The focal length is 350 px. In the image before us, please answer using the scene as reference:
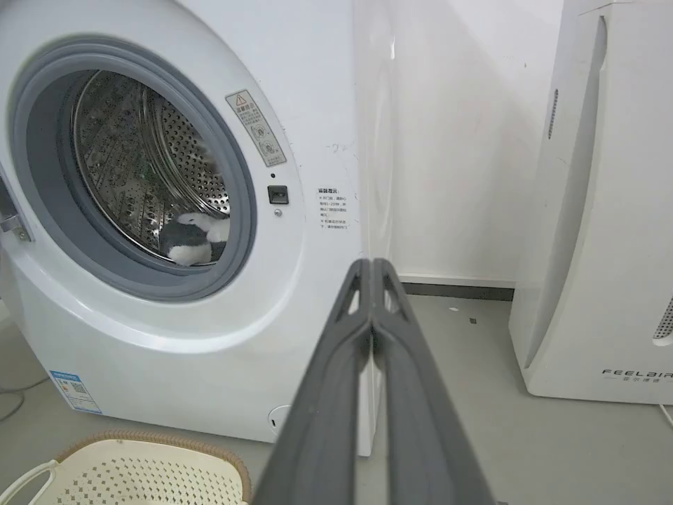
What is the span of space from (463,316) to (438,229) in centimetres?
24.9

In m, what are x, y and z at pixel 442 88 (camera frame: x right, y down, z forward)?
(0.234, -0.364, 0.742)

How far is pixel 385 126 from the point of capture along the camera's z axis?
594mm

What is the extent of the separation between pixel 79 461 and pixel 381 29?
0.777m

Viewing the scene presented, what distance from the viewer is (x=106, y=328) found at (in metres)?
0.571

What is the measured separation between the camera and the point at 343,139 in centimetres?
33.8

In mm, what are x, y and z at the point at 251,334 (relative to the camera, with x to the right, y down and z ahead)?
(-119, 116, 495)

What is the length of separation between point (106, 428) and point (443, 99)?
98.3 centimetres

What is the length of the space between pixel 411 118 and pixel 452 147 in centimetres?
11.8

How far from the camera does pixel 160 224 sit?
660 millimetres

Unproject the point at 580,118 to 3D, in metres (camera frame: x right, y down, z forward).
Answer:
(0.331, -0.184, 0.438)

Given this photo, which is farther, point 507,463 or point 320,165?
point 507,463

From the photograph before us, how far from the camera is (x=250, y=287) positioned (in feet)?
1.577

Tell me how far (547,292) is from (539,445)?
27.9 centimetres

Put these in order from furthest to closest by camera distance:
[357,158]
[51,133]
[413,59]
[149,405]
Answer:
[413,59]
[149,405]
[51,133]
[357,158]

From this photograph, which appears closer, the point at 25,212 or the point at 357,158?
the point at 357,158

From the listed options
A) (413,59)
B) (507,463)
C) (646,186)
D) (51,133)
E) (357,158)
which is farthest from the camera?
(413,59)

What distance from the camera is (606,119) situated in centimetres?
40.6

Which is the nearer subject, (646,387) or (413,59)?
(646,387)

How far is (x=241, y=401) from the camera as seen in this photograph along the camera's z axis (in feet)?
1.887

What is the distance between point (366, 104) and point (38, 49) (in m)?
0.374

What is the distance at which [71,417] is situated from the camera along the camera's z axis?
0.743 metres

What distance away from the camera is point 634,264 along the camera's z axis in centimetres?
47.2
